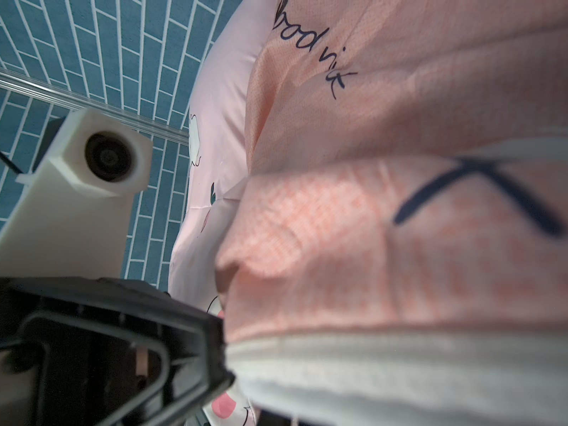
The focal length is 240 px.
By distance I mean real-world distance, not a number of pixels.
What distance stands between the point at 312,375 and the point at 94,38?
2.410ft

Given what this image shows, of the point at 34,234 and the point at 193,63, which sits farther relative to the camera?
the point at 193,63

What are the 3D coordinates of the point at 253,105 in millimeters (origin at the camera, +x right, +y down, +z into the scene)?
(-32, -104, 251)

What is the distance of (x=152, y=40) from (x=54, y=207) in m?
0.581

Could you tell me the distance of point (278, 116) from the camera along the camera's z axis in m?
0.219

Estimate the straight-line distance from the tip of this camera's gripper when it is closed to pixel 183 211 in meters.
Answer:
0.778

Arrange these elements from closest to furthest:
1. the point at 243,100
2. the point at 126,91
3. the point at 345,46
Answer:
the point at 345,46, the point at 243,100, the point at 126,91

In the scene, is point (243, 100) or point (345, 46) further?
point (243, 100)

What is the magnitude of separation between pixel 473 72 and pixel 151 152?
137 mm

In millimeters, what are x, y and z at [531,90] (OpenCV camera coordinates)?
(73, -34, 71)

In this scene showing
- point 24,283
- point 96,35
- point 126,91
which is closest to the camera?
point 24,283

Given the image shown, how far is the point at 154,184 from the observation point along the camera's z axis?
0.768 metres

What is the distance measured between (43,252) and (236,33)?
0.350 metres

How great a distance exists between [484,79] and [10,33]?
2.772 feet

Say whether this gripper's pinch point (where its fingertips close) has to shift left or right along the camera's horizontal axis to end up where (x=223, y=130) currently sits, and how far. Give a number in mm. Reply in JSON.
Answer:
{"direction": "left", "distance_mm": 89}

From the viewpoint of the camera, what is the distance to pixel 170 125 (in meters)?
0.803

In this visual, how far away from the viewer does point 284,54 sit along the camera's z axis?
222mm

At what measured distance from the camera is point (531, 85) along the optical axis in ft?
0.234

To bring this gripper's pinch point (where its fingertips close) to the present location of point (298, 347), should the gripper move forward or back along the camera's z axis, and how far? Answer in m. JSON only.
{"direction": "back", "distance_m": 0.036}

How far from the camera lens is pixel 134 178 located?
0.371 ft

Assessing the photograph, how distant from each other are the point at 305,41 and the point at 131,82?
0.628m

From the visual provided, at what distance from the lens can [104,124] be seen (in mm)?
104

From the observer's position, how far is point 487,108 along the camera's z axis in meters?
0.077

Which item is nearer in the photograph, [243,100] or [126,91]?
[243,100]

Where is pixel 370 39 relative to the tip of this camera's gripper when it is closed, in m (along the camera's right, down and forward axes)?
(0.056, -0.160, 0.066)

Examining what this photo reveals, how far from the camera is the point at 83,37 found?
52.4 centimetres

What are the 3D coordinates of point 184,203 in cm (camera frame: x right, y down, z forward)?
(-33.4, -2.7, 80.0)
